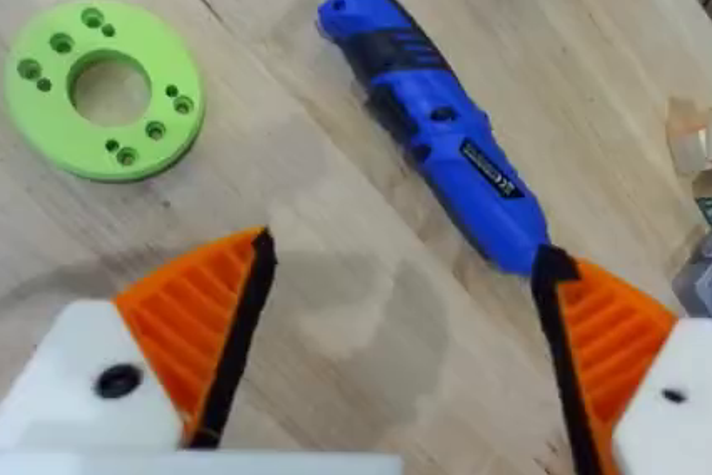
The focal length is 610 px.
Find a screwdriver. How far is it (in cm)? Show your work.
Pixel: (433, 127)
Endpoints: (407, 152), (474, 102)
Apparent span = √((474 − 407)² + (152 − 102)²) = 84 px
True span ≈ 4.9 cm
Distance = focal length × true span ÷ apparent span = 610 × 4.9 ÷ 84 = 35.6 cm
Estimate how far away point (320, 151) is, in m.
0.360
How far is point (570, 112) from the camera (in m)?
0.436
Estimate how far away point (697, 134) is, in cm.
44.8
